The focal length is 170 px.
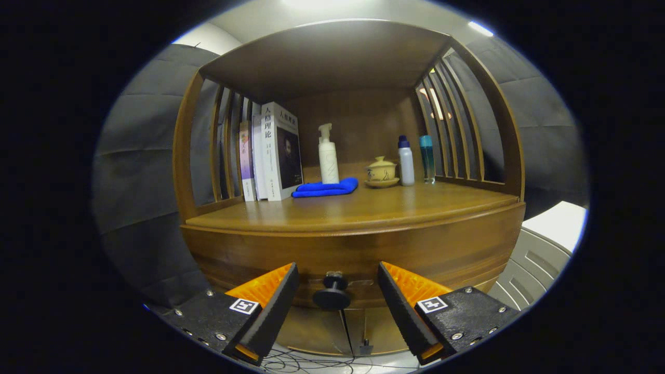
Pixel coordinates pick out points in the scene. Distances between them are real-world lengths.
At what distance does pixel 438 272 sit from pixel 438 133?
391 mm

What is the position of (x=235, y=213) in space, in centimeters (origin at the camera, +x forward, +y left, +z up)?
(25.3, 17.4, -3.9)

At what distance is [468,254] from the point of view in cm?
14.3

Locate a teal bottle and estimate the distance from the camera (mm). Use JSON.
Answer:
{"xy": [427, 158], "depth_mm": 386}

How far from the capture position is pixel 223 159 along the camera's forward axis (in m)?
0.32

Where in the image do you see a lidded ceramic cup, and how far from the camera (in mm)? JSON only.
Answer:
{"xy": [382, 172], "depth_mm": 373}

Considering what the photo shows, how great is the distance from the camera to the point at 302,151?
0.50m

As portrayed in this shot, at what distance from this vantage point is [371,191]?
1.160 ft

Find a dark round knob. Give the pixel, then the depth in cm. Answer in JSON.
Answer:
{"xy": [332, 295], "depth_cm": 12.6}

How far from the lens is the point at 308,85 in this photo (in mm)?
405

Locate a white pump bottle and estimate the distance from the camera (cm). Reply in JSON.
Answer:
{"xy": [328, 156], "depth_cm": 39.9}

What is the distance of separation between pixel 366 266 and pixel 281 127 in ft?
1.24

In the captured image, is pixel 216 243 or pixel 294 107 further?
pixel 294 107

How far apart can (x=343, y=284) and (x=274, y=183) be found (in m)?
0.28

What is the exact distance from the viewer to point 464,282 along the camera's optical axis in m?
0.15

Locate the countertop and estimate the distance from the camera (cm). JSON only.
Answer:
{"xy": [353, 210], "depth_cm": 21.4}

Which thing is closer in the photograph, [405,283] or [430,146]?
[405,283]

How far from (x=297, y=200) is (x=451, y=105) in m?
0.41

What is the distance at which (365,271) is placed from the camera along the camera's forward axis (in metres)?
0.16

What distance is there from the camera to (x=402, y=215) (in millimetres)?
165

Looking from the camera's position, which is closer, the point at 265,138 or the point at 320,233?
the point at 320,233

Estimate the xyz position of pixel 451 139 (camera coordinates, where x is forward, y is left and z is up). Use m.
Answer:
(0.310, -0.267, 0.145)

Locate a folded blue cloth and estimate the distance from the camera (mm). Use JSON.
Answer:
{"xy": [326, 188], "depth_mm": 359}
